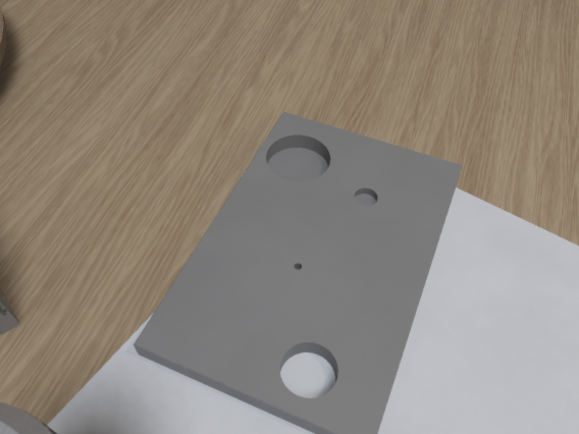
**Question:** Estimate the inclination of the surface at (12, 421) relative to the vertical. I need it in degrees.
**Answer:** 46

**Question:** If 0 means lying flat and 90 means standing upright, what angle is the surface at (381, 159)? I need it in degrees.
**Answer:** 0

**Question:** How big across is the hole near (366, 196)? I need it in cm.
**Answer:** 1.3

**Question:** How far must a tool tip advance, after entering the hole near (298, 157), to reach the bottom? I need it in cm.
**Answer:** 1.1

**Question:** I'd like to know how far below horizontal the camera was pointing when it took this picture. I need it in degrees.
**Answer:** 52

